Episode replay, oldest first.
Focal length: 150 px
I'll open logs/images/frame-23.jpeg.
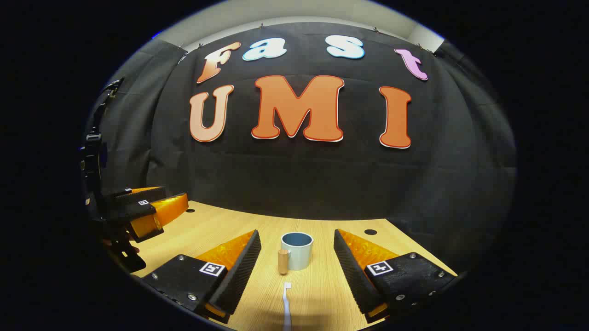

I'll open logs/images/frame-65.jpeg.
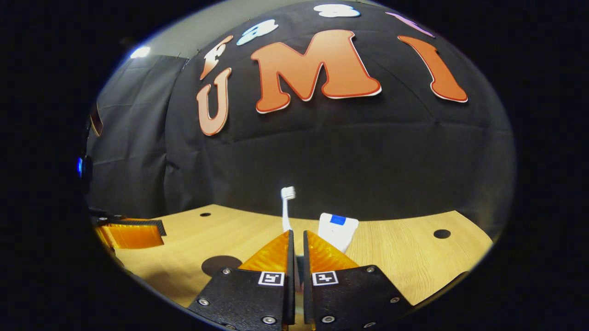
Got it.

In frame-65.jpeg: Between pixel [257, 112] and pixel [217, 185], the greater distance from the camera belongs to pixel [217, 185].
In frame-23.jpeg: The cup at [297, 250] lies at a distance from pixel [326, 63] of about 74.6 centimeters.
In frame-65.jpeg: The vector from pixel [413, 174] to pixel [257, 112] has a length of 45.6 centimeters.
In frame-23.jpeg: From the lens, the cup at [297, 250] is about 26.1 centimeters away.
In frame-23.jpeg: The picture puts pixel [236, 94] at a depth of 53.5 centimeters.
